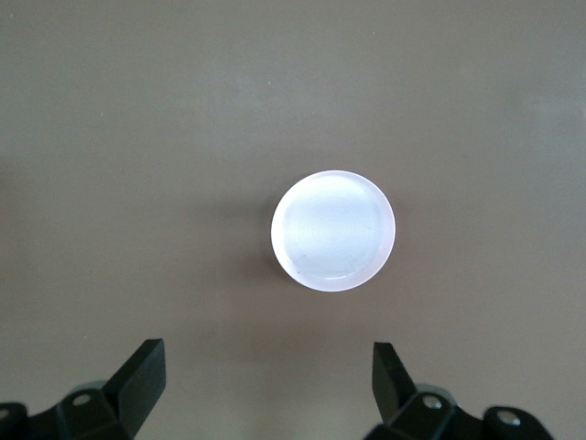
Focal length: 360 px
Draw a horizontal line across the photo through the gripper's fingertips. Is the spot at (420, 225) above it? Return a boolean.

True

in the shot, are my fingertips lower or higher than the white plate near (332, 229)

Lower

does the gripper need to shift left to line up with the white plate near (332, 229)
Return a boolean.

False

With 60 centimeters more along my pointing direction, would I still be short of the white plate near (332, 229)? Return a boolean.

False

